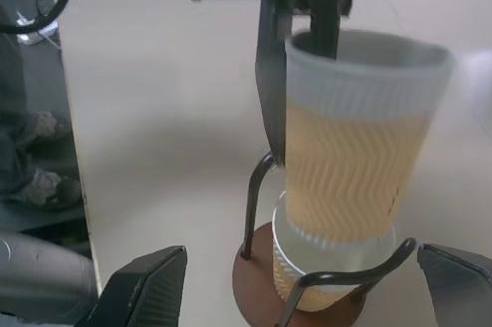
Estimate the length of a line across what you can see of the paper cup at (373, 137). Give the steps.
True size ≈ 5.6 cm
Endpoints: (286, 137), (424, 137)
Apparent size = 424 − 286 = 138 px
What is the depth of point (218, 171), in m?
0.351
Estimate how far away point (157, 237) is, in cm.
31.9
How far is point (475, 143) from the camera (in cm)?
39.5
